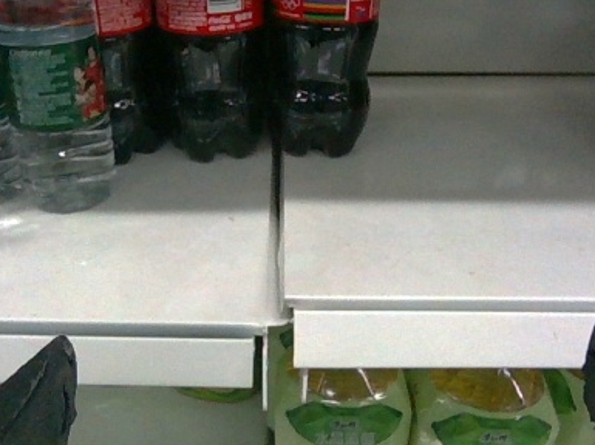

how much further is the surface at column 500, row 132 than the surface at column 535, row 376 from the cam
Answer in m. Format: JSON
{"answer_m": 0.106}
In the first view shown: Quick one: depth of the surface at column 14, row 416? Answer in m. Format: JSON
{"answer_m": 0.078}
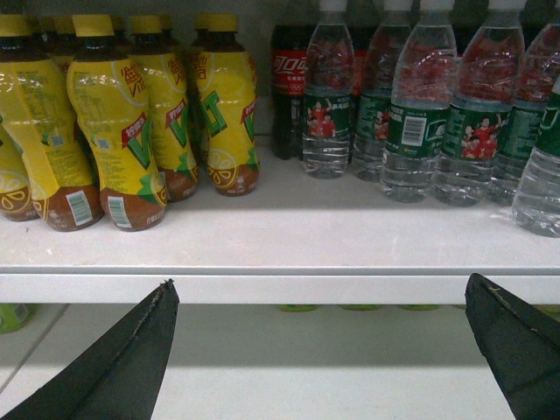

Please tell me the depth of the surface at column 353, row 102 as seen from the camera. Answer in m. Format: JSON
{"answer_m": 0.462}
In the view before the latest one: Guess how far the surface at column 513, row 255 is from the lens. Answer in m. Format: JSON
{"answer_m": 0.363}
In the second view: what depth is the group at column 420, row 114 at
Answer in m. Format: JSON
{"answer_m": 0.378}
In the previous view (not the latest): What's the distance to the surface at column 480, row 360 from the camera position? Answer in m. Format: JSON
{"answer_m": 0.325}
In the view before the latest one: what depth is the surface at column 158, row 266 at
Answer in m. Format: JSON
{"answer_m": 0.367}
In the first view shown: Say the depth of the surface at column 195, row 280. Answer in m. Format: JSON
{"answer_m": 0.358}
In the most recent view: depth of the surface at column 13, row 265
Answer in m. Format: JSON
{"answer_m": 0.332}
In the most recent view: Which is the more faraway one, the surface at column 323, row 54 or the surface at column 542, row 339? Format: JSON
{"answer": "surface at column 323, row 54"}
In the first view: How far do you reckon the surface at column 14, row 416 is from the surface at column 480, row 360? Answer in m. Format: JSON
{"answer_m": 0.284}
